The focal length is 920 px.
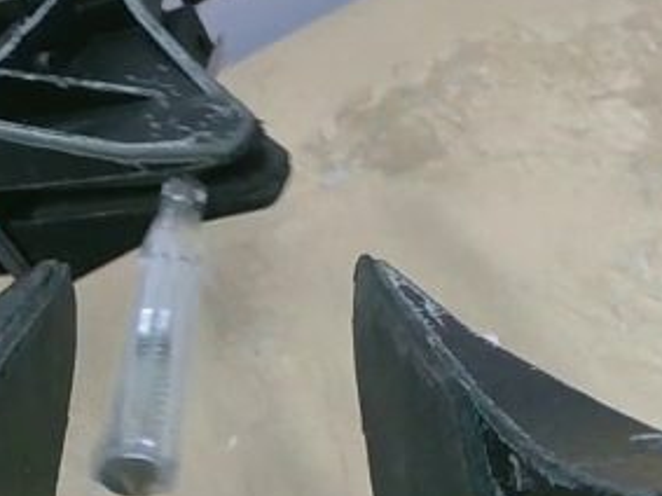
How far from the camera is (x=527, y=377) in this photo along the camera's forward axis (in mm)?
99

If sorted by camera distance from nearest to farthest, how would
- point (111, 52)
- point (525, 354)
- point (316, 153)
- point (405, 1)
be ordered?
1. point (111, 52)
2. point (525, 354)
3. point (316, 153)
4. point (405, 1)

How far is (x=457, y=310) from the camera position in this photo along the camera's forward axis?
458 mm

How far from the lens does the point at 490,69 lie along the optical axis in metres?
0.56

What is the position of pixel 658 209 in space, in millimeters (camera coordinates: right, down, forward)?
(155, -19, 462)

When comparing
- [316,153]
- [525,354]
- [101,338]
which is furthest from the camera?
[316,153]

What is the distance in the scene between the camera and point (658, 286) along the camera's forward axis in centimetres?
43.5

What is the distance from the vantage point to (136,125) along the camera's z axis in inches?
7.91

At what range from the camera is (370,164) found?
0.54 meters

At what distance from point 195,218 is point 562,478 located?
0.13m

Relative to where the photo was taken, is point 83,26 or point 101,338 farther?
point 101,338

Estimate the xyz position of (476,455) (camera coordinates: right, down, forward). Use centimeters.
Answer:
(1.2, 1.7, 8.1)

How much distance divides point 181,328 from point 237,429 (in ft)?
0.99

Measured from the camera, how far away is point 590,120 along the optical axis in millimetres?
511

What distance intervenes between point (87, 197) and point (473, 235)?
0.30m

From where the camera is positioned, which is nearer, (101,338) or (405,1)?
(101,338)

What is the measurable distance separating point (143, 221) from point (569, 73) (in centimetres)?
39.1

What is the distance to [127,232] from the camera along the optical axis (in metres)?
0.21

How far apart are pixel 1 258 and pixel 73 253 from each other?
0.03m

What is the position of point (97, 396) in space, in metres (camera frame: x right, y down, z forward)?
(-0.125, 0.079, 0.487)

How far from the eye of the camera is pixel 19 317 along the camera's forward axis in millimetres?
112

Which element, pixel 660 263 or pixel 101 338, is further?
pixel 101 338

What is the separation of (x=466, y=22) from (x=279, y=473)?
32.1 cm
